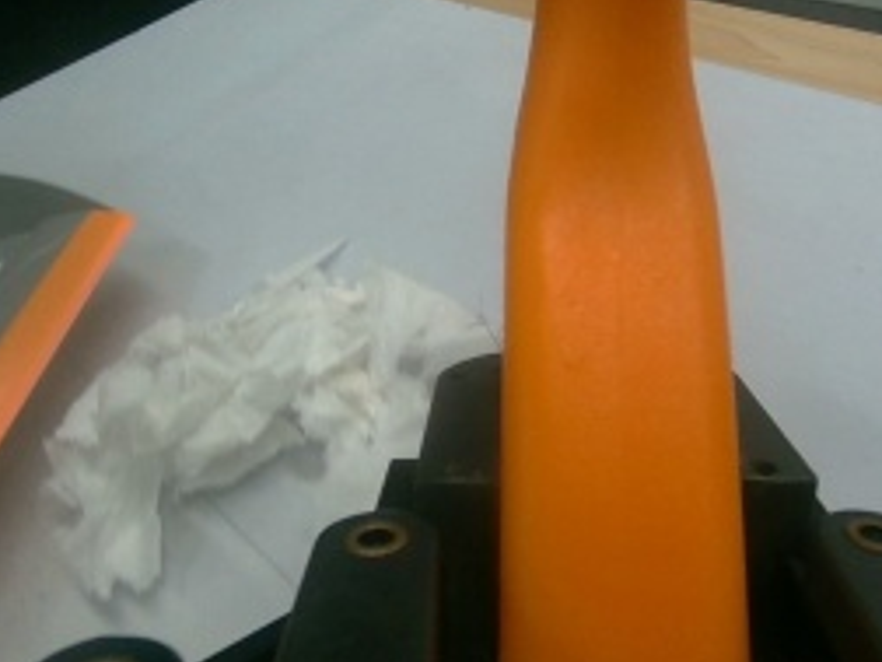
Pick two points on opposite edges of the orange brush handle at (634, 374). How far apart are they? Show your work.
Actual size ≈ 2.2 cm
Endpoints: (505, 374), (729, 374)
Size in the image = 729 − 505 = 224 px
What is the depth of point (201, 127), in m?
0.39
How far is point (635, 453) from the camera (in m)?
0.07
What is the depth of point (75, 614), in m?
0.22
